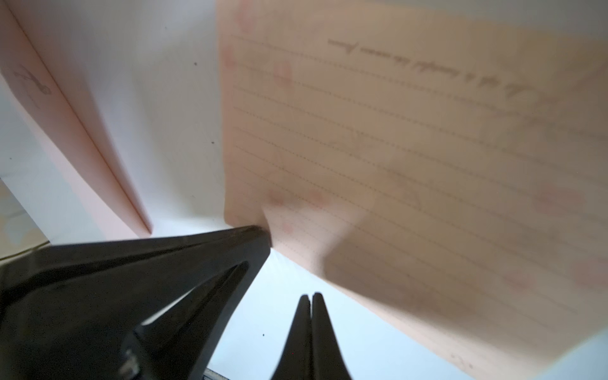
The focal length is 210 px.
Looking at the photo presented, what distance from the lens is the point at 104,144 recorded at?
14.1cm

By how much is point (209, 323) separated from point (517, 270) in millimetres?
116

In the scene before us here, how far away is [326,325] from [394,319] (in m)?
0.043

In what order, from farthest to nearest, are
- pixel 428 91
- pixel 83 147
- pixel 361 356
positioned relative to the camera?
pixel 83 147, pixel 361 356, pixel 428 91

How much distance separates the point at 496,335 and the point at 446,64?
9.4 cm

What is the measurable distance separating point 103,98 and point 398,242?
0.172m

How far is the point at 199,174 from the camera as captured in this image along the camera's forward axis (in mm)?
115

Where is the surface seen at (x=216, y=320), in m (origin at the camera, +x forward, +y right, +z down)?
(0.091, -0.039, 0.053)

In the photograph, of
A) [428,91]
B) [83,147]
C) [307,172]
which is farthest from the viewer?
[83,147]

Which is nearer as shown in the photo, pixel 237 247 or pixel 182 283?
pixel 182 283

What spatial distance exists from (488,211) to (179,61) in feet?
0.414

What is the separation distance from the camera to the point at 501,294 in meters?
0.074

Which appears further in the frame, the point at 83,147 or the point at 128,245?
the point at 83,147

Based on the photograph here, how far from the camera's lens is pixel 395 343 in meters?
0.105

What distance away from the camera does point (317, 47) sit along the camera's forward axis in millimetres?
66

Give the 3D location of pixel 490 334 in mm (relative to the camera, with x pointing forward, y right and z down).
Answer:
(82, 71, 53)

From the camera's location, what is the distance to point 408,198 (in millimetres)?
74

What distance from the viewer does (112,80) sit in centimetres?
11.3

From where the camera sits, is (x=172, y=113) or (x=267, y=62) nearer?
(x=267, y=62)

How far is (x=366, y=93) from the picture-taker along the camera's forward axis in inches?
2.60

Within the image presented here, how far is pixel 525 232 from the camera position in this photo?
0.063 meters

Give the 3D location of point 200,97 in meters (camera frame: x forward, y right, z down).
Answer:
(0.093, -0.047, -0.037)
